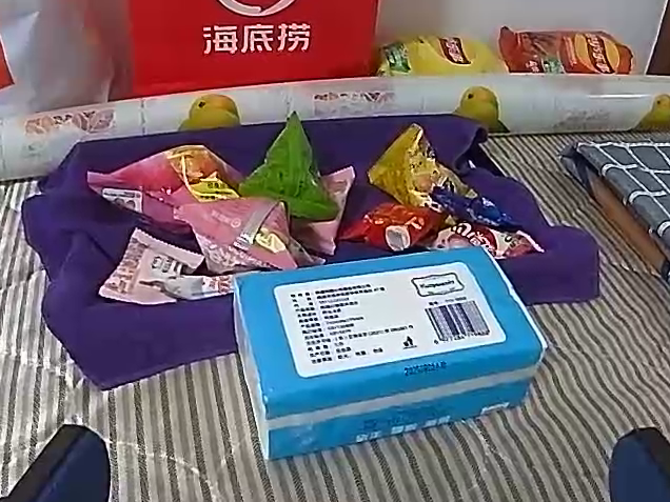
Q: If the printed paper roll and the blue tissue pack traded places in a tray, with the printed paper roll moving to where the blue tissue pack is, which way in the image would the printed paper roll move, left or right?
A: left
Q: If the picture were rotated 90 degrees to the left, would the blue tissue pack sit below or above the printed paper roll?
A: below
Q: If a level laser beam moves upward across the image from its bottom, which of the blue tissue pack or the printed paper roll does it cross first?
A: the blue tissue pack
